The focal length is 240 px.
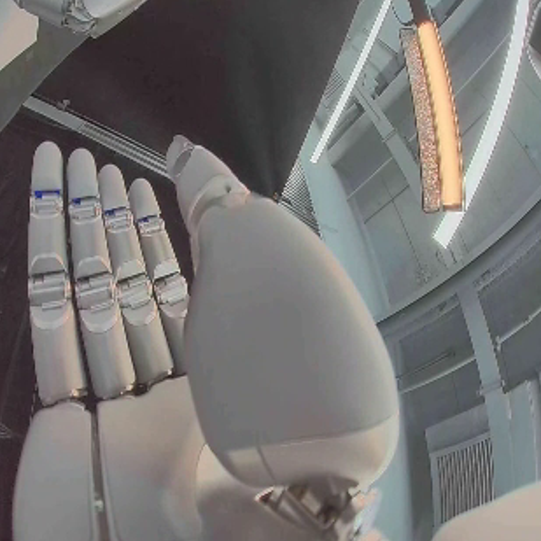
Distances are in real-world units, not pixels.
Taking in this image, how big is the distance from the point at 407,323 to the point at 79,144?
2370 millimetres

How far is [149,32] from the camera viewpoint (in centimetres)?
54.6

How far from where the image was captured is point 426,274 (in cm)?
213.3

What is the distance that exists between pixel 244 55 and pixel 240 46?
1.19 inches

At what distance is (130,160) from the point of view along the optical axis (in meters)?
0.775

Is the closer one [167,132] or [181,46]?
[181,46]

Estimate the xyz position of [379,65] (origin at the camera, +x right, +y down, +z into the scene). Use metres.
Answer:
(1.601, -2.128, 2.606)

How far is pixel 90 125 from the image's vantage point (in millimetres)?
666

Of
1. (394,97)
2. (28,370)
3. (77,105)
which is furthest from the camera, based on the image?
(394,97)

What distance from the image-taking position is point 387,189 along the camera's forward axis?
8.156ft

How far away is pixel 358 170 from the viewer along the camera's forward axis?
109.08 inches

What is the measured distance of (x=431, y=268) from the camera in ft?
6.872

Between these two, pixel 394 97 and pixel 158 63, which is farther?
pixel 394 97

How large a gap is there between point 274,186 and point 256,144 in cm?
22.9

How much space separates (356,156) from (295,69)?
7.478 feet

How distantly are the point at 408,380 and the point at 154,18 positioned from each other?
2592 mm

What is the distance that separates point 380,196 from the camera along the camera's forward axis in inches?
100.72

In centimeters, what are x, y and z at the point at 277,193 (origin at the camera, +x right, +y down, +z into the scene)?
(4.2, -31.7, 120.5)

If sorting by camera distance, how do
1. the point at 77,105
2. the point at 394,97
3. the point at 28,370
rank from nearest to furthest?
1. the point at 28,370
2. the point at 77,105
3. the point at 394,97

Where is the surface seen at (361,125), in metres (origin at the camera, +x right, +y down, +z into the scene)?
(1.223, -1.427, 2.721)

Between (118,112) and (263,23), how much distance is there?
0.623 metres

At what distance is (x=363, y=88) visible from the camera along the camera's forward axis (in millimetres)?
2384

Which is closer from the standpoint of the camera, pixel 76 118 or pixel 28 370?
pixel 28 370
